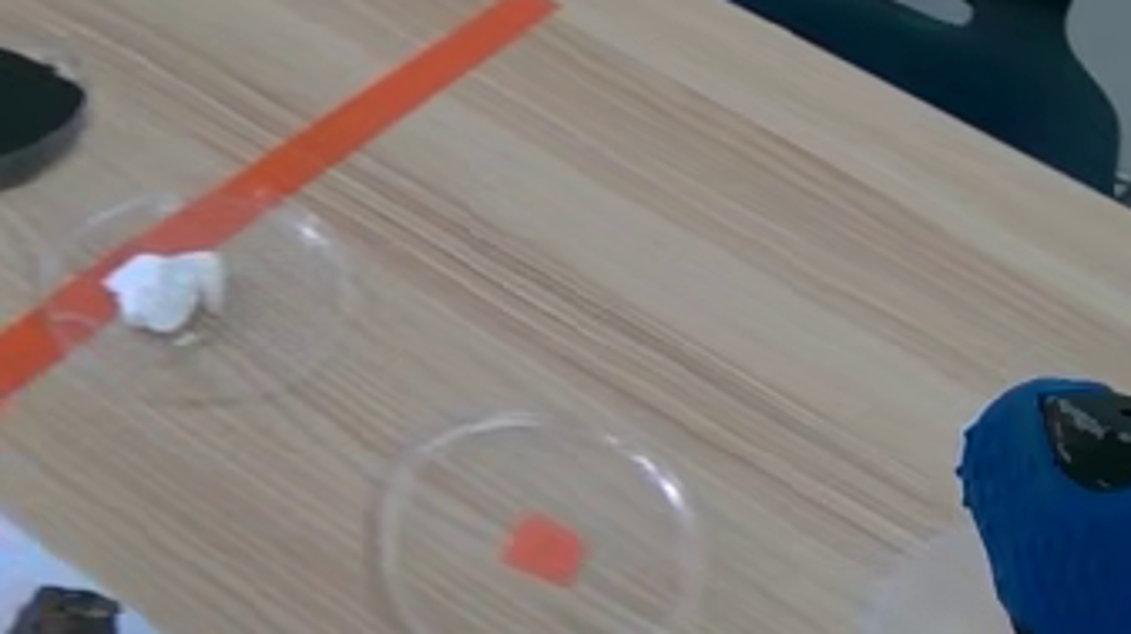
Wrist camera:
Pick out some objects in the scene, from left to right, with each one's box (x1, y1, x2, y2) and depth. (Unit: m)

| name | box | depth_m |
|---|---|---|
| clear petri dish | [37, 195, 356, 406] | 0.417 |
| white crumpled piece | [104, 252, 225, 335] | 0.393 |

